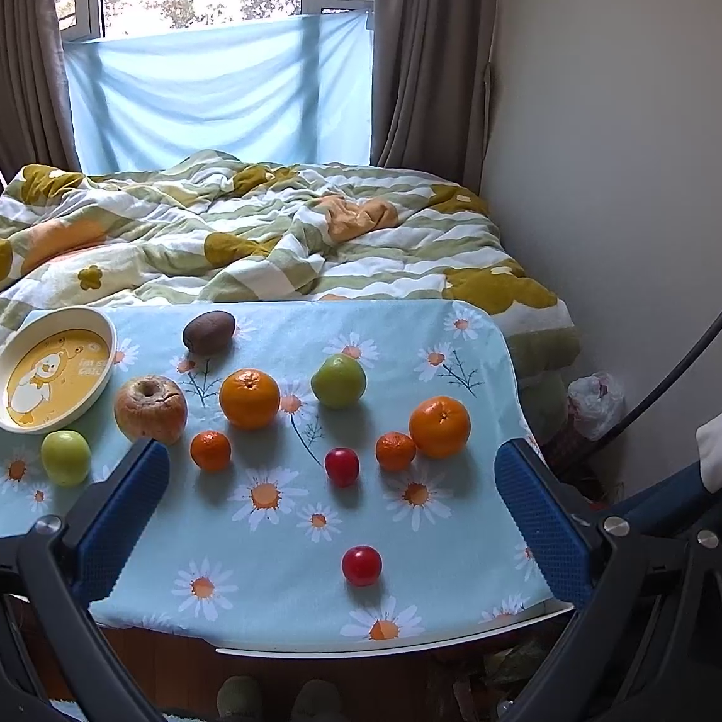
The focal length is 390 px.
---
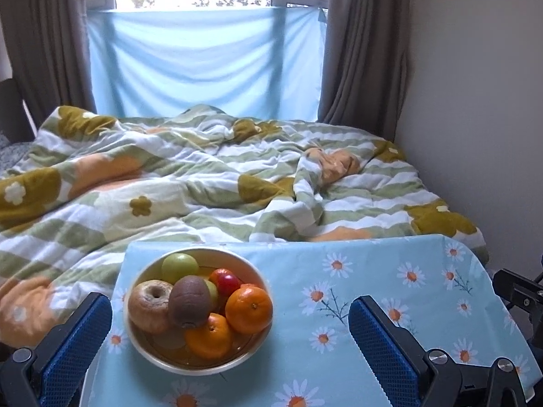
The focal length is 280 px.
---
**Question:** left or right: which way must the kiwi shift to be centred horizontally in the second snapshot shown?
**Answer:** Right.

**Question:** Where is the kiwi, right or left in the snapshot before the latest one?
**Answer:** Left.

